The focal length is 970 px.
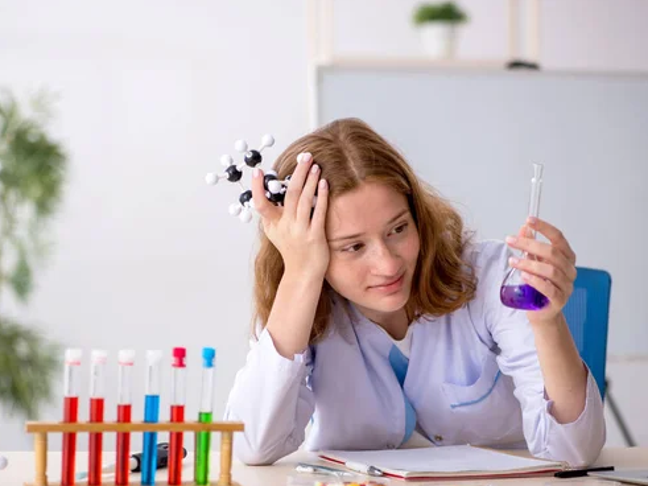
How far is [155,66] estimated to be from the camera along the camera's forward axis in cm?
418

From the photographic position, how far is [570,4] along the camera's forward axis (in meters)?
4.42

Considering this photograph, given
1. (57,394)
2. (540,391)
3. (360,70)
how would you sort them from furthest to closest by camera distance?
(57,394), (360,70), (540,391)

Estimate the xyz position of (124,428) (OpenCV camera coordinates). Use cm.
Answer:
(-24, 22, 116)

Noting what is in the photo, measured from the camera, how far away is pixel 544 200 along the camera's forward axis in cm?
336

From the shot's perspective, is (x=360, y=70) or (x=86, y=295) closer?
(x=360, y=70)

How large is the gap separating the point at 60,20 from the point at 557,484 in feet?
11.3

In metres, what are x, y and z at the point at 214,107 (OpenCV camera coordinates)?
(-0.48, -0.59, 4.22)

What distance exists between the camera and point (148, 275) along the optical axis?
4.17 meters

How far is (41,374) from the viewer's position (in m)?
3.82

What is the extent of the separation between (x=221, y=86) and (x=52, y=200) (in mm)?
893

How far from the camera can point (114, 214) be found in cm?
415

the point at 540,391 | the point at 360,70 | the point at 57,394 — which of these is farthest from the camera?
the point at 57,394

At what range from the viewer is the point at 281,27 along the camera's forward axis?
14.0 ft

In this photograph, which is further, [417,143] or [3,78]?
[3,78]

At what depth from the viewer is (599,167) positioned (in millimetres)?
3393

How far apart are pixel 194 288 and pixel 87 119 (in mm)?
857

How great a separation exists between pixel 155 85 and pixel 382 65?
1292mm

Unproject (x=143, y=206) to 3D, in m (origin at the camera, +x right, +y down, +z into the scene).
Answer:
(-0.78, -0.16, 4.17)

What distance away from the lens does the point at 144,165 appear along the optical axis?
4.18 metres

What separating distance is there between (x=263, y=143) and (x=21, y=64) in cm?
298

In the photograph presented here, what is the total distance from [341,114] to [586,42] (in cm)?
170

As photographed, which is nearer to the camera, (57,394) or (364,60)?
(364,60)
